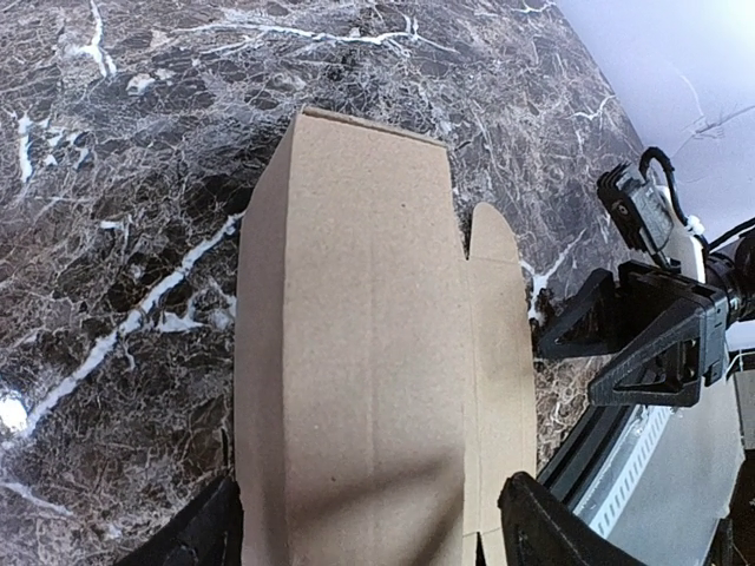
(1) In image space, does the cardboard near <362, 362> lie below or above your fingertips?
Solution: above
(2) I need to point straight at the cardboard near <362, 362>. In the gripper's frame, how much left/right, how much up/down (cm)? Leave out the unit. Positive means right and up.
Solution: (-0.4, 2.6)
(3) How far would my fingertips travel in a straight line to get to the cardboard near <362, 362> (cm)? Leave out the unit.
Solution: 3.6
